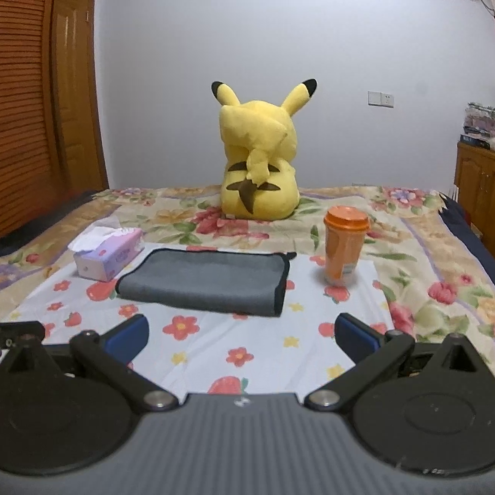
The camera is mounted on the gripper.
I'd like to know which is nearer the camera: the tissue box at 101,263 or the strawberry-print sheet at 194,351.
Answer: the strawberry-print sheet
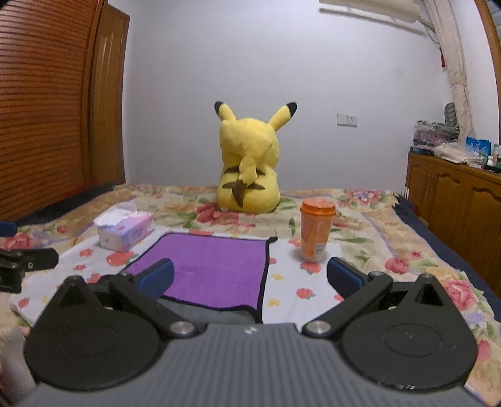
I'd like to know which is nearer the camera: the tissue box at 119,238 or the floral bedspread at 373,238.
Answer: the tissue box
